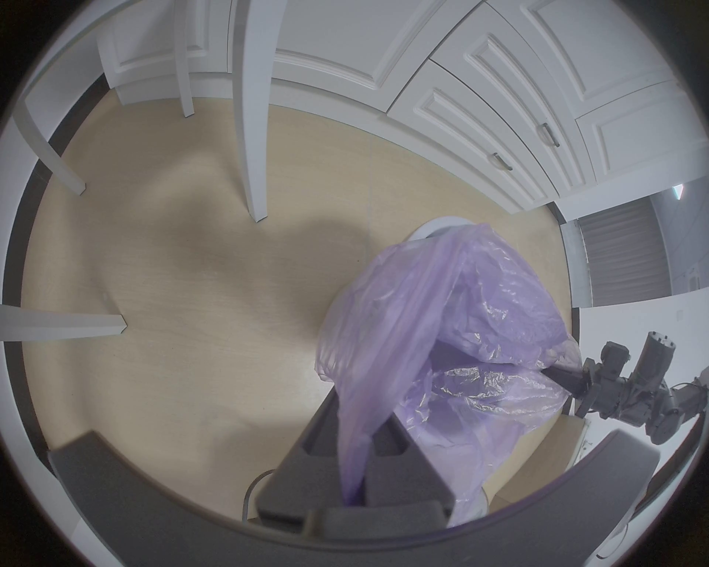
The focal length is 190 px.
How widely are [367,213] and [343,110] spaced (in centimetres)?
29.3

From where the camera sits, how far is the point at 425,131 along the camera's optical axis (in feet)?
1.368

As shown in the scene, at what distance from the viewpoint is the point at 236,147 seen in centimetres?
31.8

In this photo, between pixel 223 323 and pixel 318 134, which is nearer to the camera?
pixel 223 323

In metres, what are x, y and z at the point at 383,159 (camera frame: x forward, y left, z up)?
(0.465, -0.080, 0.342)

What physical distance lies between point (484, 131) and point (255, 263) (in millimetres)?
656

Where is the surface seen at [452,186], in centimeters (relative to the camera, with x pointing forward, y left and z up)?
(57.2, -34.0, 33.8)

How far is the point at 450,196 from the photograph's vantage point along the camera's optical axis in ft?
1.822

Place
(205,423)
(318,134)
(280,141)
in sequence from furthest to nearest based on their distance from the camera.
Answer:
(318,134) → (280,141) → (205,423)

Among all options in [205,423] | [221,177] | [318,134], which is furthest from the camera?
[318,134]

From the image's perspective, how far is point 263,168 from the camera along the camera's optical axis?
20.3cm

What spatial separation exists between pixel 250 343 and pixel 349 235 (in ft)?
0.927

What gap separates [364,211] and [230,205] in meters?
0.280

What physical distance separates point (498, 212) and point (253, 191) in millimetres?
925

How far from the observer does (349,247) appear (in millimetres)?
392

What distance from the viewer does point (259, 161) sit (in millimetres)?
185

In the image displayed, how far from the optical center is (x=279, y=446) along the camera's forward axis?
0.278 meters

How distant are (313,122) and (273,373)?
584 mm

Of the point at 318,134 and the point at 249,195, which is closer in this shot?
the point at 249,195

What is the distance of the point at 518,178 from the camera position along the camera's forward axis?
50.1cm

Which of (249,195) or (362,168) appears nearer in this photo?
(249,195)

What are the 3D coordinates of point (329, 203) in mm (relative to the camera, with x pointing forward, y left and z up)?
(387, 52, 172)

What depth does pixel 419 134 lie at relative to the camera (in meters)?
0.442
